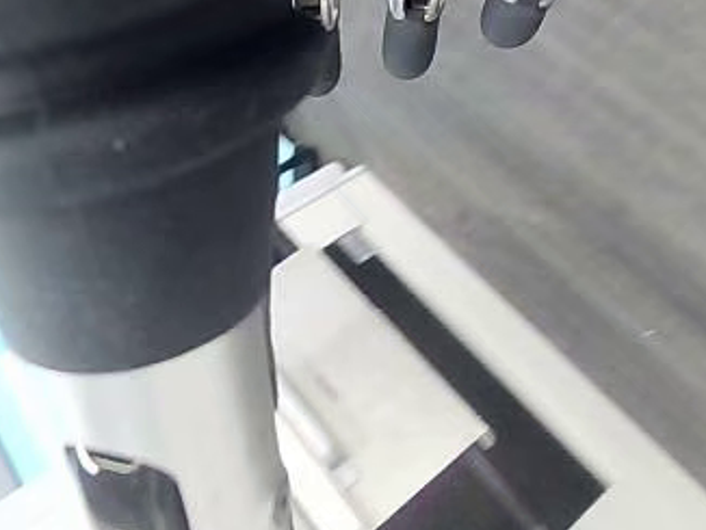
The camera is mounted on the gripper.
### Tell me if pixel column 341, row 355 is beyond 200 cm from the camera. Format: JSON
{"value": false}

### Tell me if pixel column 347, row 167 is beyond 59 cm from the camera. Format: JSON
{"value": true}

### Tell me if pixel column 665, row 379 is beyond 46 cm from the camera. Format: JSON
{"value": true}

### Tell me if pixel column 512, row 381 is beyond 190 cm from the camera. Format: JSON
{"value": false}

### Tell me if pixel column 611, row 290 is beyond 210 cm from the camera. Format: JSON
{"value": false}

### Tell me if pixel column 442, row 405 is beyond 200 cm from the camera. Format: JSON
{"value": false}

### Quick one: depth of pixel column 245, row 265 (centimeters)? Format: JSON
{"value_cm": 6.9}

